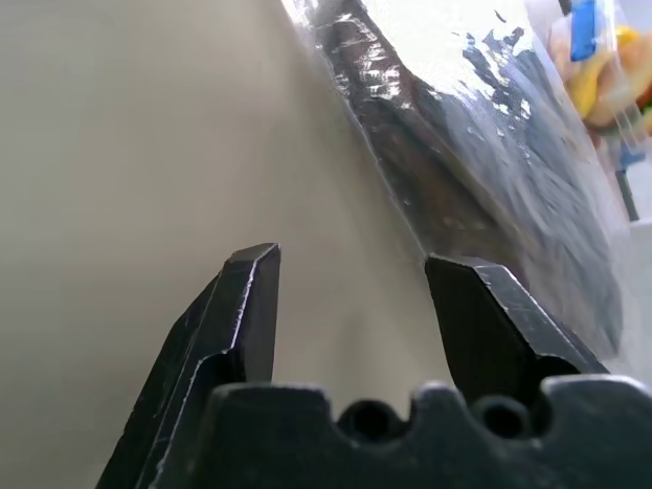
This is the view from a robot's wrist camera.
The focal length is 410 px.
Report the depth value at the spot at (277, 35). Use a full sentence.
Along the camera's viewing axis, the spot at (277, 35) is 16.5 cm out.
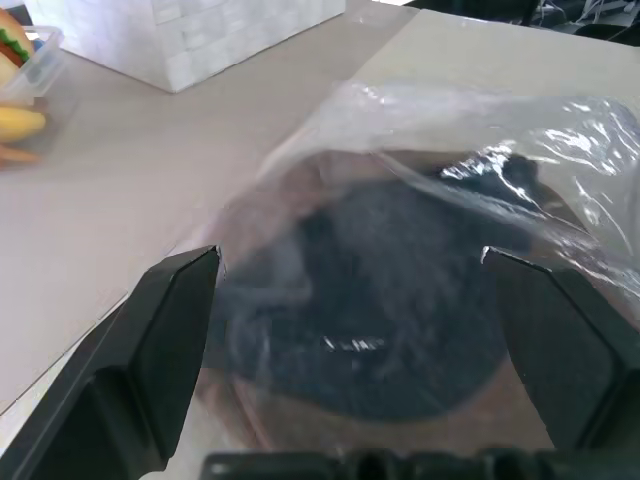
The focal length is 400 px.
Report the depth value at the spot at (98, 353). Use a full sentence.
Along the camera's viewing axis, the spot at (98, 353) is 6.1 cm out.
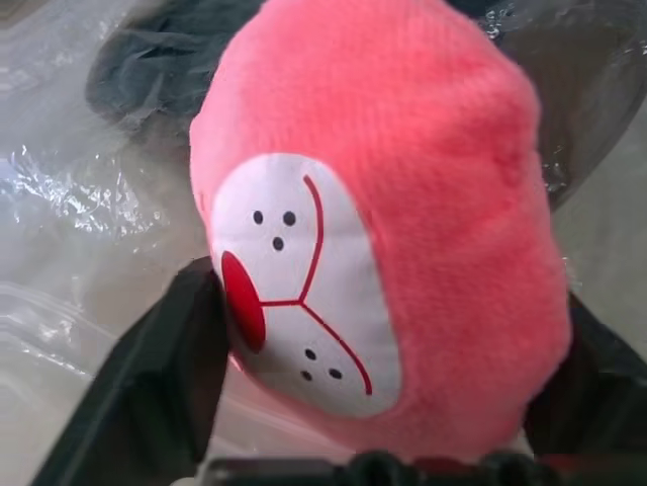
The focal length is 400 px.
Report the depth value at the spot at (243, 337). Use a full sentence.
Along the camera's viewing axis, the spot at (243, 337) is 8.1 cm out.
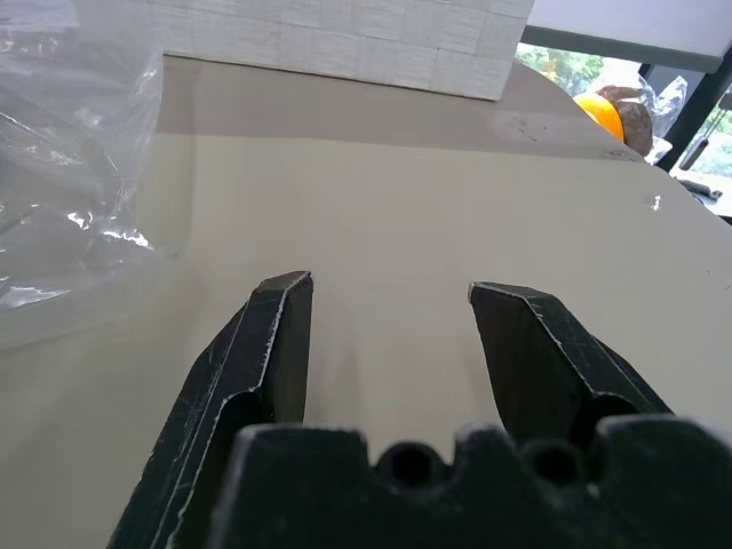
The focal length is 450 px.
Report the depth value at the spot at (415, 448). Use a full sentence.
Along the camera's viewing axis, the spot at (415, 448) is 5.6 cm out.
